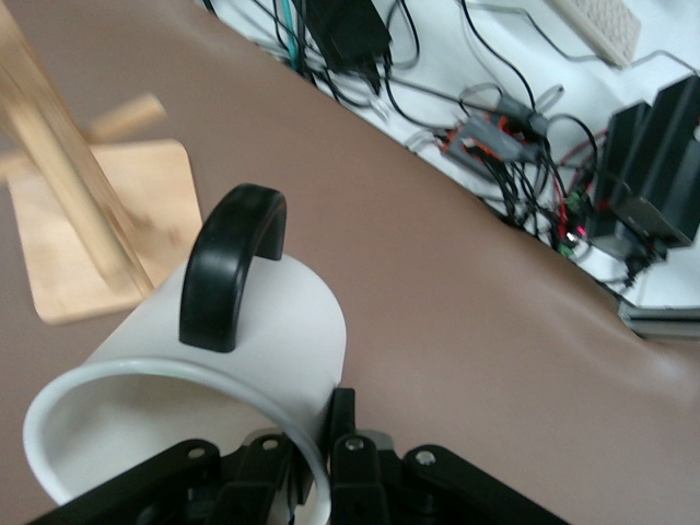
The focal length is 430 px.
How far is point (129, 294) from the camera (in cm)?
42.1
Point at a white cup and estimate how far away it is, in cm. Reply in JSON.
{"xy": [149, 393], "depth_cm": 15.9}
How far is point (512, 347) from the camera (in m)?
0.599
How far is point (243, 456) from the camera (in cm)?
11.9
